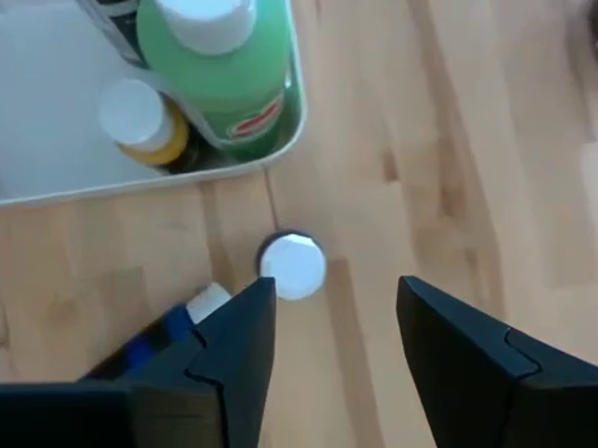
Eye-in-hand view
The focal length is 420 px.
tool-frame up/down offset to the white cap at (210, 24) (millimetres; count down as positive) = -67
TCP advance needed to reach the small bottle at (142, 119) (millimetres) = 74
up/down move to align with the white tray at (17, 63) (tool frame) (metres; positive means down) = -0.060
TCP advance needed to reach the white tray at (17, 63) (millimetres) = 181
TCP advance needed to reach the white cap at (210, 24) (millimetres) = 23
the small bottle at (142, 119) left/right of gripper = left
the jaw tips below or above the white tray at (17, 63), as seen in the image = below
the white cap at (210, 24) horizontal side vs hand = left
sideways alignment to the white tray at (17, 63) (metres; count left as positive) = 0.192
